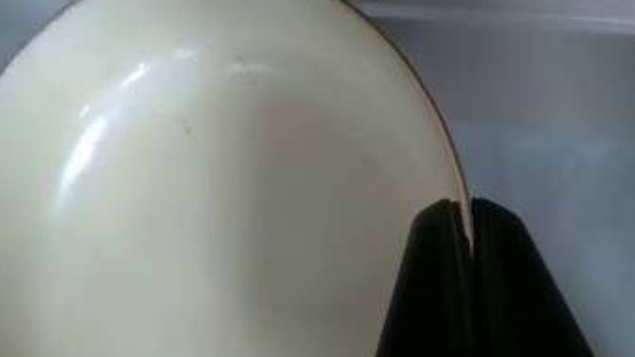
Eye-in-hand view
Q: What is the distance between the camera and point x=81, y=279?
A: 189 millimeters
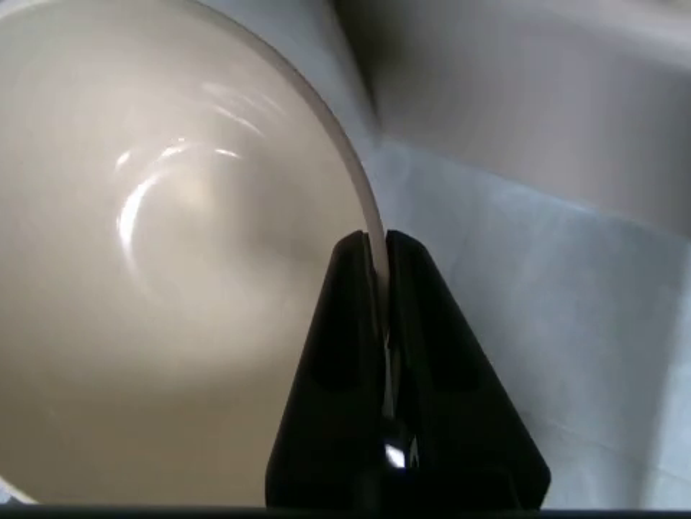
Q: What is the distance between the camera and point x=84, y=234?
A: 174 millimeters
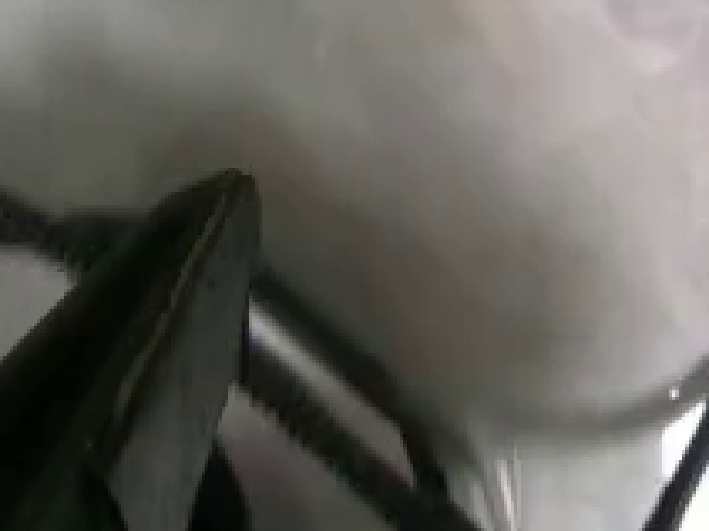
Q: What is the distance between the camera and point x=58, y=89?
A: 858 millimeters
